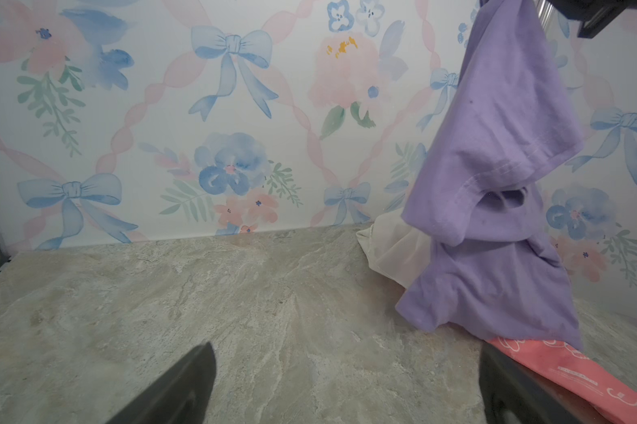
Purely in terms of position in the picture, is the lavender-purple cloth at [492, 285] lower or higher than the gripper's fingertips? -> Higher.
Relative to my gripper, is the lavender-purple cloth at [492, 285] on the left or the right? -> Right.
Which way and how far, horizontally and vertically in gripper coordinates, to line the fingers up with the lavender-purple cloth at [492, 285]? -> Right: 21.1 cm / down: 18.1 cm.
